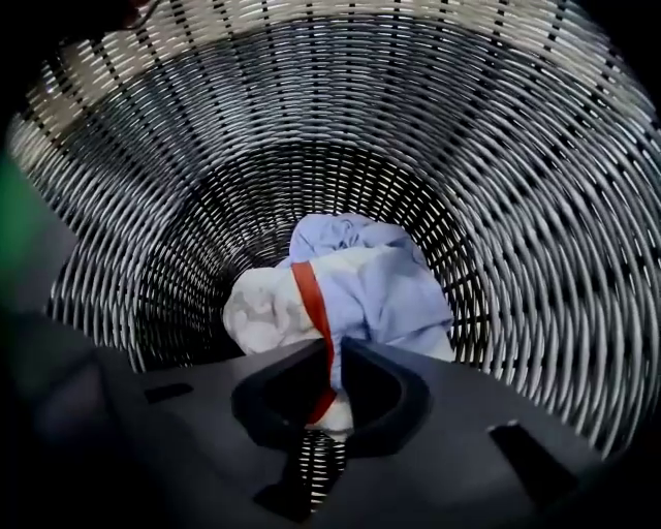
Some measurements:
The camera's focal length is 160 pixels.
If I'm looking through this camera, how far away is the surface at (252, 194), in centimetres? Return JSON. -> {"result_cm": 22}
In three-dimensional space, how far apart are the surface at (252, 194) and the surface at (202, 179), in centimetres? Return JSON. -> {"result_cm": 8}
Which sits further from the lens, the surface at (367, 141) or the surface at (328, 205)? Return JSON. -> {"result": "surface at (328, 205)"}
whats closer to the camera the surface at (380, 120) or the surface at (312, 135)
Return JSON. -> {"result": "surface at (380, 120)"}
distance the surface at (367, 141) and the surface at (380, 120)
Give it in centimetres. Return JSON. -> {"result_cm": 3}
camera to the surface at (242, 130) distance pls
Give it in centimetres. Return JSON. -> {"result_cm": 14}
